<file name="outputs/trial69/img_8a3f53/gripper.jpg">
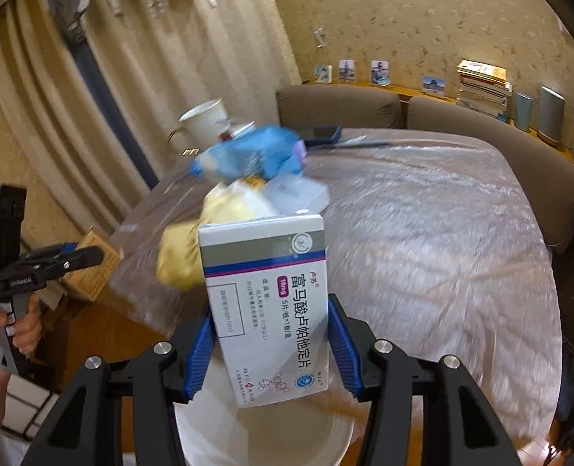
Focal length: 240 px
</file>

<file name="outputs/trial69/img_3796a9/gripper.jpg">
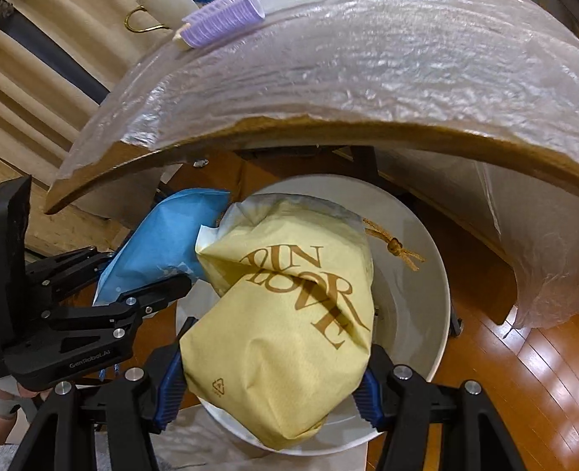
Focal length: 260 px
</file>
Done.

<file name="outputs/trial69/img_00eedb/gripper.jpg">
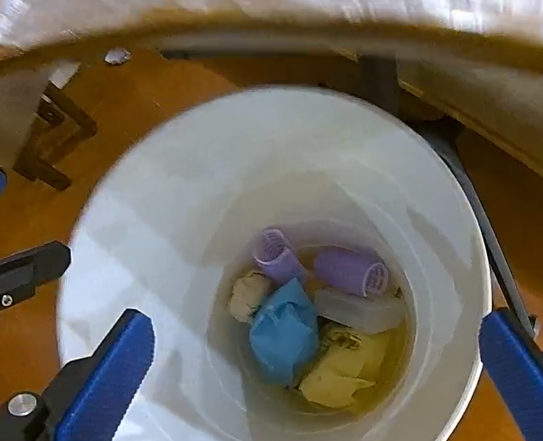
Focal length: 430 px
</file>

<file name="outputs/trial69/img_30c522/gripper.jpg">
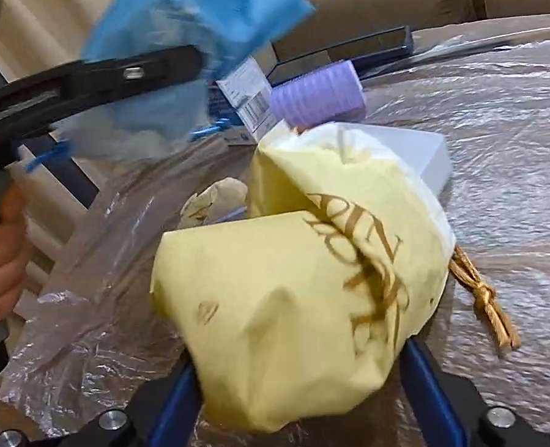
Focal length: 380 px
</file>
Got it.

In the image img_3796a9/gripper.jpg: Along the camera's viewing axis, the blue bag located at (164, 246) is 5.2 inches out.
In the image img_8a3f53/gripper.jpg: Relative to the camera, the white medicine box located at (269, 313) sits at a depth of 3.8 inches.
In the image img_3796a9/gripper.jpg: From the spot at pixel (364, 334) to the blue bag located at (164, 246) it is 4.4 inches.
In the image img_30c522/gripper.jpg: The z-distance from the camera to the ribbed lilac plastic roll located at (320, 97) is 10.6 inches.
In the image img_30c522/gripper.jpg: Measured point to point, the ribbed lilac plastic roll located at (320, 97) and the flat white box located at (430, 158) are 4.5 inches apart.
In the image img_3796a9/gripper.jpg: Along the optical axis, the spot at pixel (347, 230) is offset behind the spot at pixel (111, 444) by 2.9 inches.
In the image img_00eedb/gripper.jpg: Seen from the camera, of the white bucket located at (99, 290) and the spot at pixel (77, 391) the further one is the white bucket located at (99, 290).
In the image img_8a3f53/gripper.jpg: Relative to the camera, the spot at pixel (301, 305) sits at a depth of 3.9 inches.
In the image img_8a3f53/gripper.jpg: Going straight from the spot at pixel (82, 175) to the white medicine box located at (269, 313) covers 57.5 inches.
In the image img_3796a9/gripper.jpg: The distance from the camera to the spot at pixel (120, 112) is 8.1 inches.
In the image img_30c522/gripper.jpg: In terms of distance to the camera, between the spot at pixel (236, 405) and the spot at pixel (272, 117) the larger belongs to the spot at pixel (272, 117).
